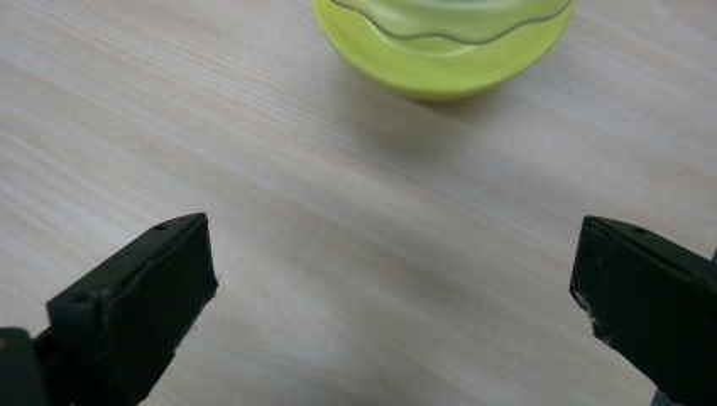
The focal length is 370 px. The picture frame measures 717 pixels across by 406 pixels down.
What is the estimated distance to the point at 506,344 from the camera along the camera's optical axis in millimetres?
142

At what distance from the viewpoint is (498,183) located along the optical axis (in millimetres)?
148

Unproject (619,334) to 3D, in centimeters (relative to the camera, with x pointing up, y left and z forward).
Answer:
(-2.7, -5.4, 7.5)

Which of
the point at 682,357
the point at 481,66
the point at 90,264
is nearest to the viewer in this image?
the point at 682,357

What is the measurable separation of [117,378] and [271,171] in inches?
4.19

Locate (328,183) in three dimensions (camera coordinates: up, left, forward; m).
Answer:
(0.008, 0.012, 0.154)

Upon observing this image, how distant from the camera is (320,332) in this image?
0.485ft

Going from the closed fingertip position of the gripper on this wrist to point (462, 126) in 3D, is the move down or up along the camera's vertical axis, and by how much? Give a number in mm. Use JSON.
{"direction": "up", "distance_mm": 38}

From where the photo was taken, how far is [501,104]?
0.151 m

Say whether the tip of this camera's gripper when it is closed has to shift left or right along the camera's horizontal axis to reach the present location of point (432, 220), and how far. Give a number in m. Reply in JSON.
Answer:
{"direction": "right", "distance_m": 0.021}

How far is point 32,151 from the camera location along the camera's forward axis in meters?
0.166

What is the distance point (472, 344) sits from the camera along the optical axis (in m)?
0.143

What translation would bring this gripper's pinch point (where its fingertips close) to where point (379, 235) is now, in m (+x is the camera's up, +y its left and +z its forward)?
(-0.007, 0.000, 0.038)

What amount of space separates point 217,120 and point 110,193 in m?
0.057

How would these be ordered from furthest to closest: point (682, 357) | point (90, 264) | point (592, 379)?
1. point (90, 264)
2. point (592, 379)
3. point (682, 357)

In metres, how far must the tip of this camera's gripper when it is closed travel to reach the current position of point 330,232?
0.045

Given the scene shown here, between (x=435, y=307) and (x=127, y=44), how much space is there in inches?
7.06

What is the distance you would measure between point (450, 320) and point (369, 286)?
34 mm

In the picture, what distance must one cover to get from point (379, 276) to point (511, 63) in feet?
0.294

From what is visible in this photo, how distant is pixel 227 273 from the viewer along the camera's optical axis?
0.504 feet

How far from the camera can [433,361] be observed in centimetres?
14.3

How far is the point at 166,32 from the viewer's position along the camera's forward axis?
0.547ft

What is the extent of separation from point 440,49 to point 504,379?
0.123 metres

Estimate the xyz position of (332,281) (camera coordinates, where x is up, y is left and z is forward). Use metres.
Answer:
(-0.032, 0.010, 0.150)

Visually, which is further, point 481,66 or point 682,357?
point 481,66

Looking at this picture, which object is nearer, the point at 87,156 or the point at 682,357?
the point at 682,357

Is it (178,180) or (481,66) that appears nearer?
(481,66)
